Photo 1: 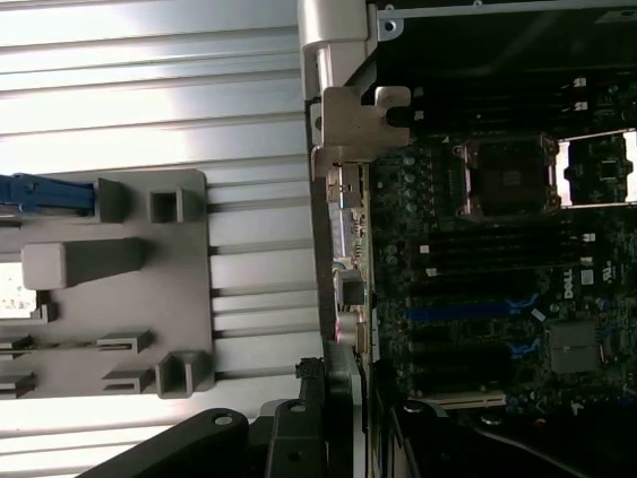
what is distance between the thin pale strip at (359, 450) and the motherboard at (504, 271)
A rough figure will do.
313 millimeters
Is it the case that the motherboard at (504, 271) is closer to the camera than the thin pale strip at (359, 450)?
no
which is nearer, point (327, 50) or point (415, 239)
point (327, 50)
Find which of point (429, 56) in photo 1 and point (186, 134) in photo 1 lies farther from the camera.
point (186, 134) in photo 1
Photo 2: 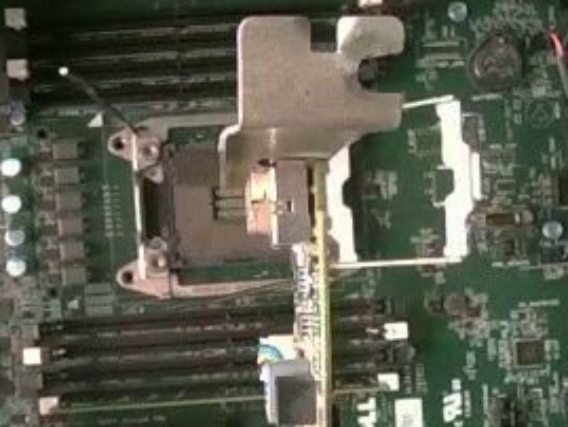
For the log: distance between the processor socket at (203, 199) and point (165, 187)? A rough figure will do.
17 millimeters
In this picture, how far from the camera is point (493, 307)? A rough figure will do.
360 millimeters
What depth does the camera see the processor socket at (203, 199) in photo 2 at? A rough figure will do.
351 millimeters
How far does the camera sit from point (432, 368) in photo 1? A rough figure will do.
405 millimeters
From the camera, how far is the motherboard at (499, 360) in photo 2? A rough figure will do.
358 millimeters
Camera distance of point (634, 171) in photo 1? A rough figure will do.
352 millimeters
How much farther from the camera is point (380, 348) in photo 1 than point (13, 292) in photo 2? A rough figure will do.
61 millimeters
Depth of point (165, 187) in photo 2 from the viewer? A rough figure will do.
350 millimeters
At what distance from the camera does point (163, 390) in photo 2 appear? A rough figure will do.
342 millimeters
